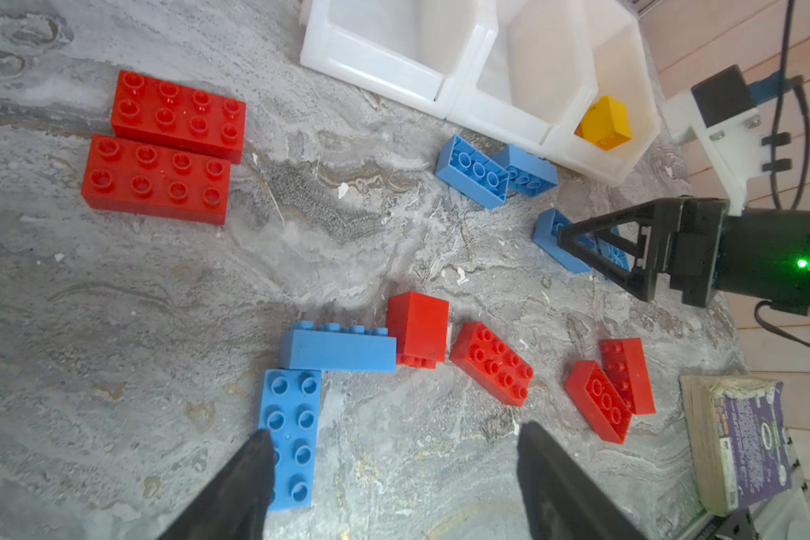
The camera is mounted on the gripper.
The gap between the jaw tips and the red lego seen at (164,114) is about 20.0cm.
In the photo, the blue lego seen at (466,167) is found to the right of the gripper.
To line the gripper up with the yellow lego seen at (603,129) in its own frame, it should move 21.5cm right and 3.0cm up.
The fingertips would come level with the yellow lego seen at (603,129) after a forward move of 30.1cm.
